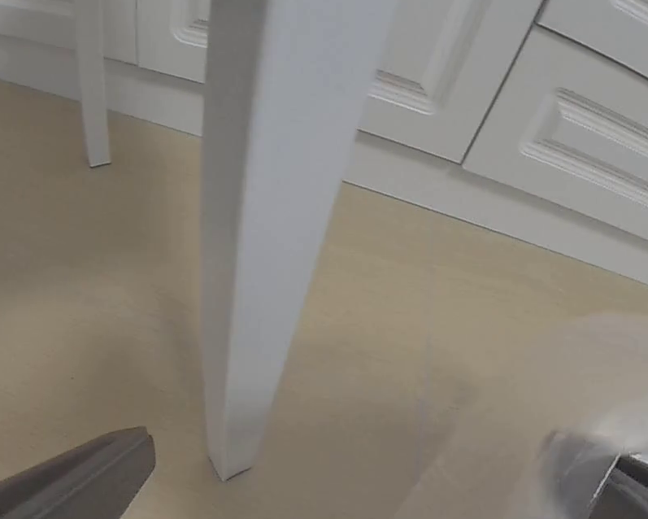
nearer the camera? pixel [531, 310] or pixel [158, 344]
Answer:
pixel [158, 344]
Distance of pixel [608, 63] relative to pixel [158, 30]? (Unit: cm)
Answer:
around 47.6 cm
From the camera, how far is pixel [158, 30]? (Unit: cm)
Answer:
around 41.3 cm
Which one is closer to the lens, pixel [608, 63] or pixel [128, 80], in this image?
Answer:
pixel [608, 63]
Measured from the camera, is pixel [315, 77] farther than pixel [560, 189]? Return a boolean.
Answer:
false
